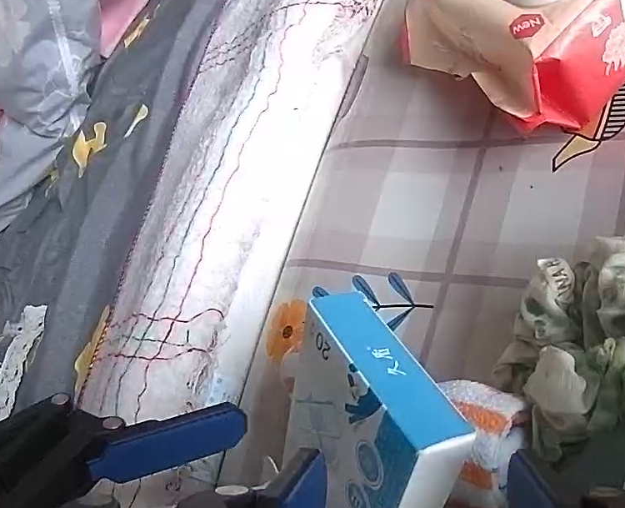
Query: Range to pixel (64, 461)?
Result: 184 millimeters
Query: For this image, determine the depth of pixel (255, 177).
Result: 349 millimeters
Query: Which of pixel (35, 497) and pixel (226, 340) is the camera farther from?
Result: pixel (226, 340)
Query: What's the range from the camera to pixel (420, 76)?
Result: 349 millimeters
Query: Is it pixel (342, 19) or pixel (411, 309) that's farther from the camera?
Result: pixel (342, 19)
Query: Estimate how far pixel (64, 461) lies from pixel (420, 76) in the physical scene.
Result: 275 millimeters
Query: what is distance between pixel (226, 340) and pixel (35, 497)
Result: 167 millimeters
